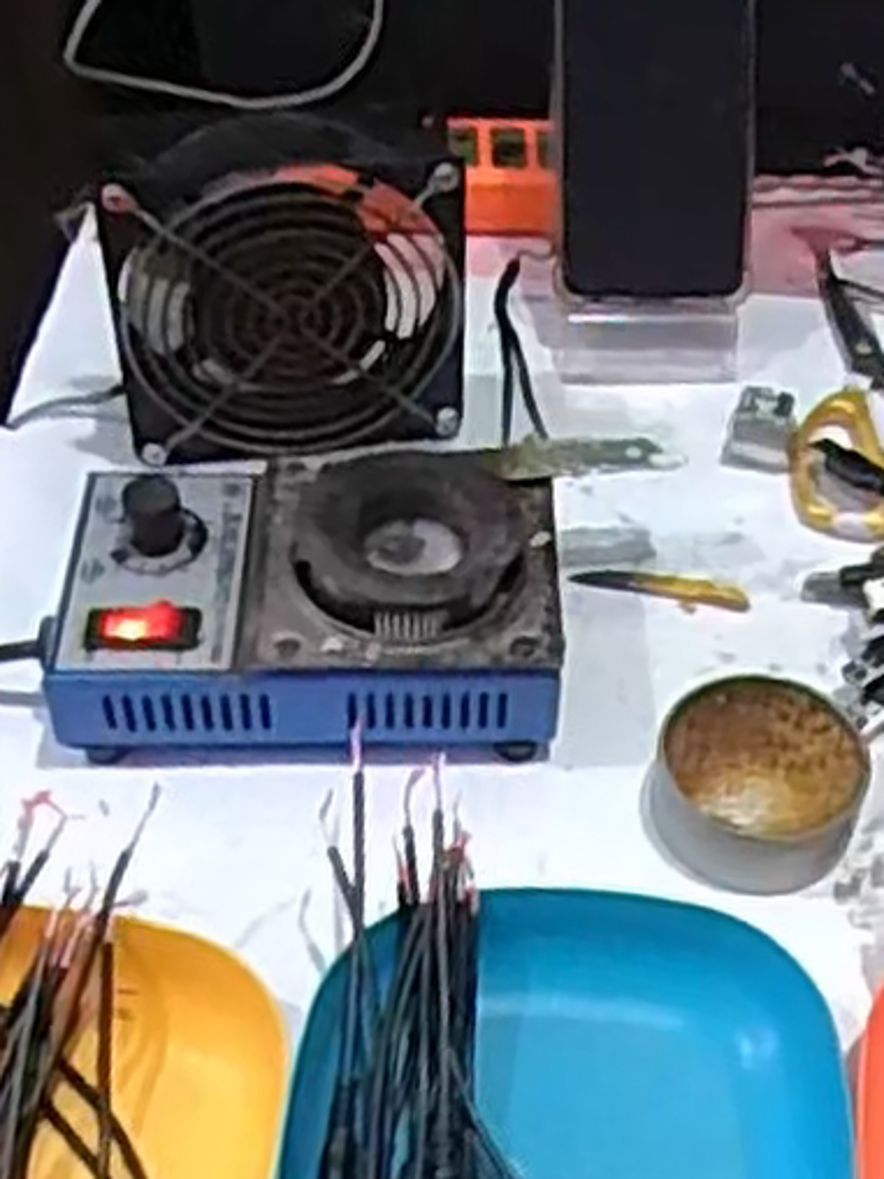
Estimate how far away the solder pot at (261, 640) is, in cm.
52.1
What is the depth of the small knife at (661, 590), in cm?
58.2
